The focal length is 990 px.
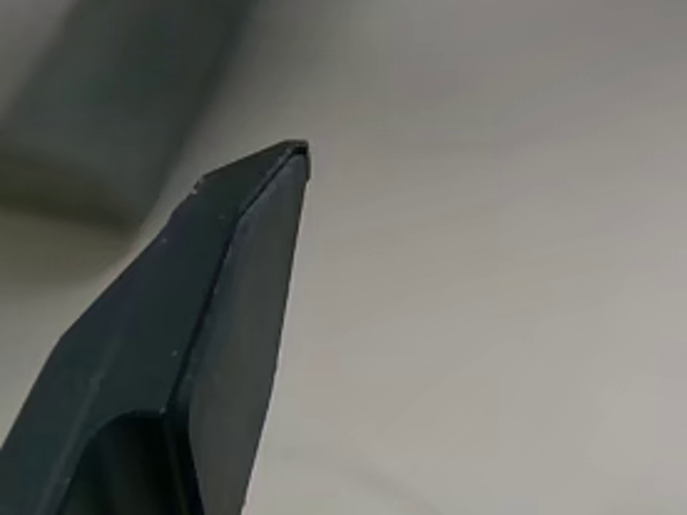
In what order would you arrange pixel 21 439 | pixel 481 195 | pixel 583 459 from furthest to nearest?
pixel 481 195
pixel 583 459
pixel 21 439

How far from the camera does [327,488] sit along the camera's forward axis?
0.567 ft

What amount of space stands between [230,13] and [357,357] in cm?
8.1

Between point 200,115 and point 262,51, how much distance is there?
0.81 inches

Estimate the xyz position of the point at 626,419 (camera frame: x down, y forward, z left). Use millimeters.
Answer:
(28, 170, -49)

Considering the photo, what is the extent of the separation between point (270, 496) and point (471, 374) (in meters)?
0.04

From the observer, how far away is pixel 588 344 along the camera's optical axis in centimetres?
17.7

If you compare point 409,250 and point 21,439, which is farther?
point 409,250

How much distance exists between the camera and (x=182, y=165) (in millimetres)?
208

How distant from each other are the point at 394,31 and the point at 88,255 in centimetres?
7.9

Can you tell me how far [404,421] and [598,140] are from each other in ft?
0.23

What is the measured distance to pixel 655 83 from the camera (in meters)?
0.20

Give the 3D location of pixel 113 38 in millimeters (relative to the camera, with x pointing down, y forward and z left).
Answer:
(-42, 191, 43)

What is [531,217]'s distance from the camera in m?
0.19

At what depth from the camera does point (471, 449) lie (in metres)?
0.17

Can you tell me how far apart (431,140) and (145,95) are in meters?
0.06

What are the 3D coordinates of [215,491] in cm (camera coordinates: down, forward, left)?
(2.1, 9.3, 1.1)

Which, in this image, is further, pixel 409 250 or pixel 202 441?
pixel 409 250

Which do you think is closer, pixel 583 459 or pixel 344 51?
pixel 583 459

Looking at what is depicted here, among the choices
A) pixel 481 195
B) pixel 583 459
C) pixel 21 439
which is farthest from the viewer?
pixel 481 195

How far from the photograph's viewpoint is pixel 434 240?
191 mm

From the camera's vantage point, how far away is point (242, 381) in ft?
0.33

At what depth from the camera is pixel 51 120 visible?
182 mm
